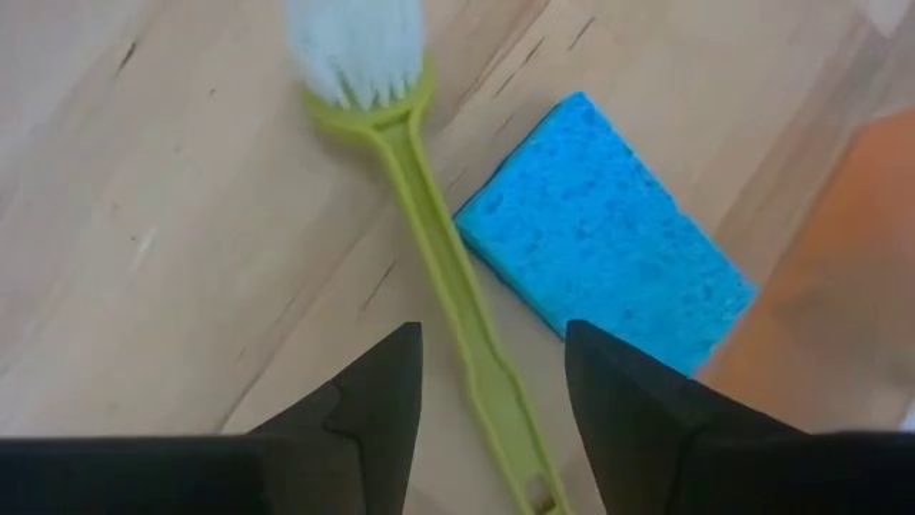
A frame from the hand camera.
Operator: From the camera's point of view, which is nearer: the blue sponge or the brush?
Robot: brush
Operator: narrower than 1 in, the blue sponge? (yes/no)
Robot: No.
